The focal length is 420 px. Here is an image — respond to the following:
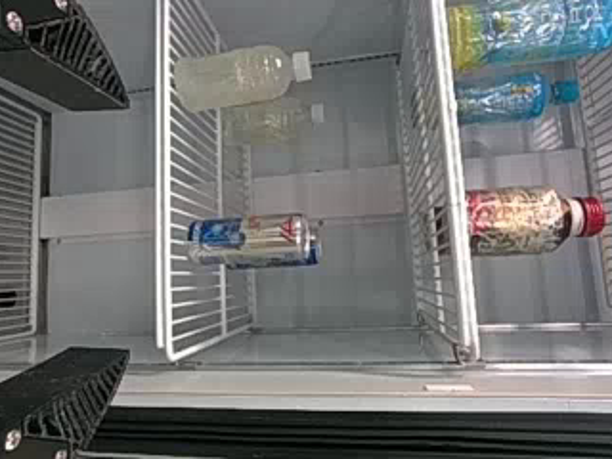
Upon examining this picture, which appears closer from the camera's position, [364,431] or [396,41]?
[364,431]

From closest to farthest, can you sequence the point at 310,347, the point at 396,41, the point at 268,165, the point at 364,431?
1. the point at 364,431
2. the point at 310,347
3. the point at 396,41
4. the point at 268,165

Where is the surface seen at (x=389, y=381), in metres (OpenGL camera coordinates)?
(0.070, -0.130, -0.360)

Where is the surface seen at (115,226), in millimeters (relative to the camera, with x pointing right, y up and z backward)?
(-368, 6, -779)

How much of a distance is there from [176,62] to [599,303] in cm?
71.0

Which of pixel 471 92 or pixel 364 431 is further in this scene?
pixel 471 92

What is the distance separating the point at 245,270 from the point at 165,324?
0.335 metres

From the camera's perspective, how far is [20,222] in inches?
30.52

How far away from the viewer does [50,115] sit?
861 millimetres

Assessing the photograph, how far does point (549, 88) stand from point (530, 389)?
0.425 meters

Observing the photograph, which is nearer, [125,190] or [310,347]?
[310,347]

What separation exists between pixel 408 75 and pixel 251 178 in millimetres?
316

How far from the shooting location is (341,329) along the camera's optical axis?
68.0cm

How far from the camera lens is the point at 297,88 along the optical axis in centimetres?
76.9

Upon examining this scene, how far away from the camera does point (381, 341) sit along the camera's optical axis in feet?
1.847

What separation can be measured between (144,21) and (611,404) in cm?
68.2

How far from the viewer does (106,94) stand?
0.156 meters

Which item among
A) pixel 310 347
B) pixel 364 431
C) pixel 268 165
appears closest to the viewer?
pixel 364 431

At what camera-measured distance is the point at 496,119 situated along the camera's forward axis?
57.4 centimetres

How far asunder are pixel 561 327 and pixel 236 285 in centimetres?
50.7

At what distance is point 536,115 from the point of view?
0.569m

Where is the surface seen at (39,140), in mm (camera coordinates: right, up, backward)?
(-557, 186, -827)

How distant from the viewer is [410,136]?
679mm
